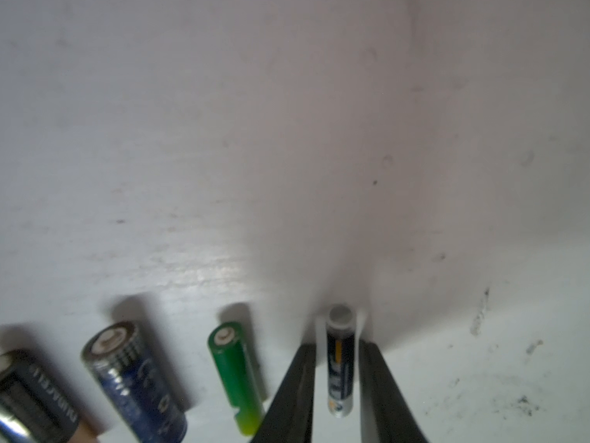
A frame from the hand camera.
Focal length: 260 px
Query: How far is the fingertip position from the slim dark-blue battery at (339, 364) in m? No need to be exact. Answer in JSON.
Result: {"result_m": 0.01}
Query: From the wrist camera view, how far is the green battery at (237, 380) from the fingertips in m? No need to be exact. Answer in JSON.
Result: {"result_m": 0.03}
